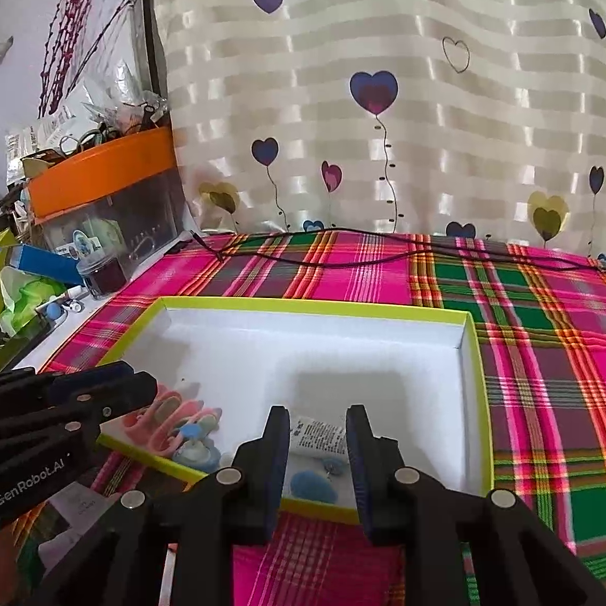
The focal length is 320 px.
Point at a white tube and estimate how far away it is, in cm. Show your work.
Pixel: (314, 439)
Edge pixels: (316, 458), (322, 421)
Apparent size = √((322 − 316)² + (458 − 421)²) = 37 px
True size ≈ 2.2 cm
Depth = focal length × true size ÷ apparent size = 320 × 2.2 ÷ 37 = 19.0 cm
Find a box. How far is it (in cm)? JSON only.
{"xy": [242, 354], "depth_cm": 25.9}
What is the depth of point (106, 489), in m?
0.165
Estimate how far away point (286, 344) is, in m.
0.262
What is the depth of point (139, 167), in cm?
38.4
